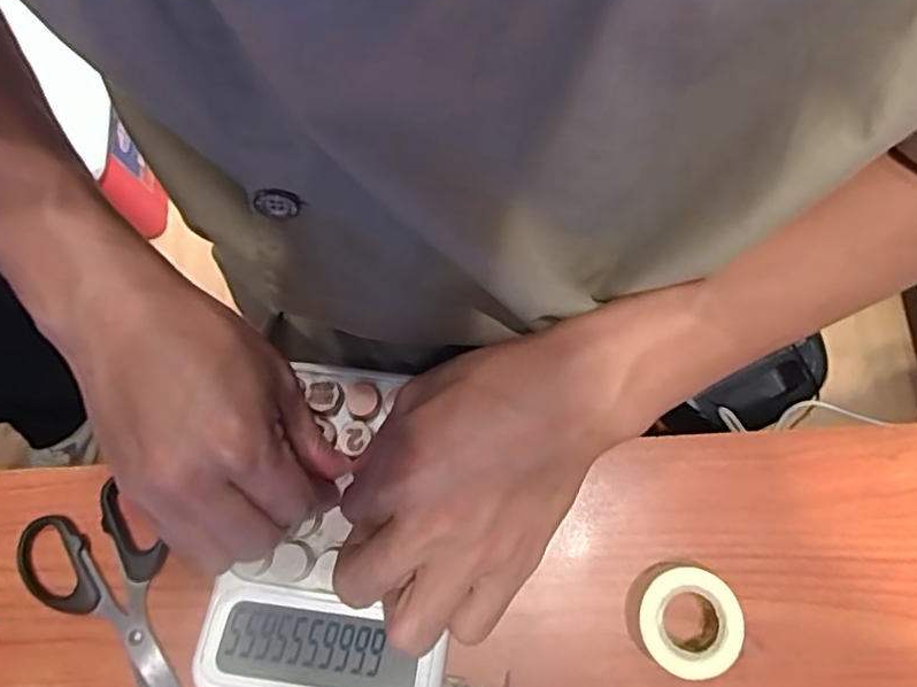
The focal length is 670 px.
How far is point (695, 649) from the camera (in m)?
0.29
